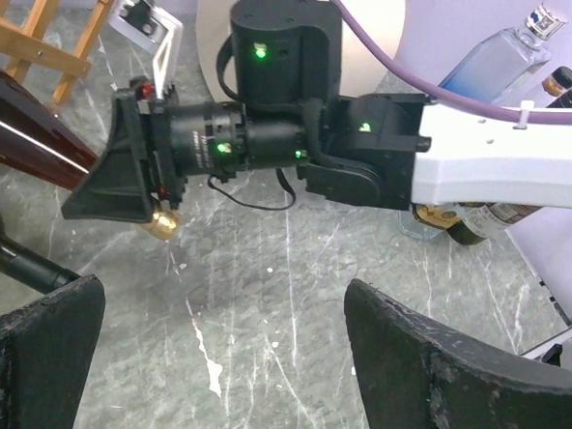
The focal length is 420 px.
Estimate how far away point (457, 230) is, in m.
0.67
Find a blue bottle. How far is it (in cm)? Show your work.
Pixel: (504, 60)
Edge pixels: (488, 38), (526, 80)
Apparent span = sqrt((526 - 488)^2 + (80 - 38)^2) = 57 px
Real span ≈ 6.5 cm
Depth = focal length * real span / apparent span = 420 * 6.5 / 57 = 47.9 cm
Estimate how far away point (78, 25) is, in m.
0.62
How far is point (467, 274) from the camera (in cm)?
65.1
